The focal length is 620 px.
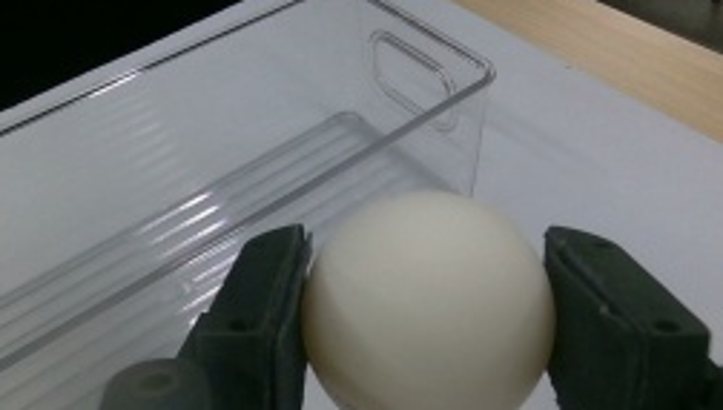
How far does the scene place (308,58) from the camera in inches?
11.76

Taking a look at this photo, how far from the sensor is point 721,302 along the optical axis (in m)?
0.24

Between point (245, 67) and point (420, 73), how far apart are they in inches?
3.02

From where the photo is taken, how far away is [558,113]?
12.82 inches

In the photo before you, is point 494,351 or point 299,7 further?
point 299,7

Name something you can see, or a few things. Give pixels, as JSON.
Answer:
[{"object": "white ball", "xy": [428, 316]}]

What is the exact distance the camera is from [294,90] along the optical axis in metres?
0.30

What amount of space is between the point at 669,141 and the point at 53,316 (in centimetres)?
29.4

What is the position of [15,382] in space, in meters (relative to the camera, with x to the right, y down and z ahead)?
(-0.091, 0.047, 0.162)

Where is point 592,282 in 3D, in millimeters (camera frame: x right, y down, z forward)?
(31, 11, 84)

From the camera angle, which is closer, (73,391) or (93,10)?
(73,391)

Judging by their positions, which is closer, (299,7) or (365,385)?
(365,385)

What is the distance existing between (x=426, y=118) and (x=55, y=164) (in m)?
0.14

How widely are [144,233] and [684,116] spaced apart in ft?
0.97

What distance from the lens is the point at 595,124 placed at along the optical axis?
31.8cm

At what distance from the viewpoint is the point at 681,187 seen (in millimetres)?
285

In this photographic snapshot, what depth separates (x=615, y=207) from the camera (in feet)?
0.92

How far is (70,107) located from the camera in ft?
0.76
